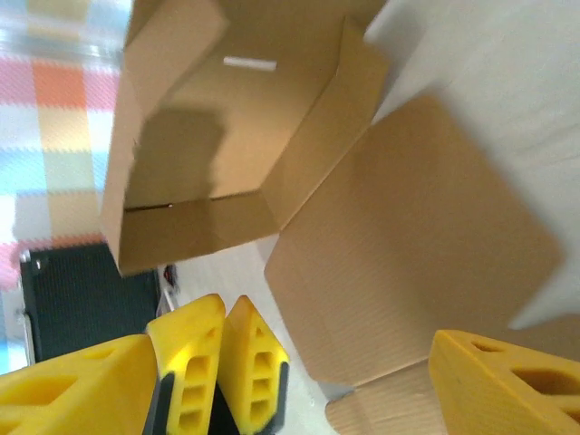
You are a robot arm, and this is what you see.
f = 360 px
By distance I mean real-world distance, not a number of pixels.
Q: distance between the spot at pixel (x=160, y=36) and the spot at pixel (x=408, y=402)?
~27.1 cm

Estimate how far from the lens the spot at pixel (x=115, y=27) is.
~67.7 cm

Tell me: the spot at pixel (x=149, y=403) or the spot at pixel (x=569, y=229), which is nearer the camera?
the spot at pixel (x=149, y=403)

how far away is the spot at pixel (x=62, y=84) from the camera in this shot
~72.5 cm

What depth does the camera see the spot at pixel (x=160, y=36) at?
~16.2 cm

In this photo, does the spot at pixel (x=408, y=402) lie less than 10 cm from the point the shot was taken from?
no

How far do you reckon the spot at pixel (x=62, y=84) is from the spot at pixel (x=569, y=229)?
~86.1 cm

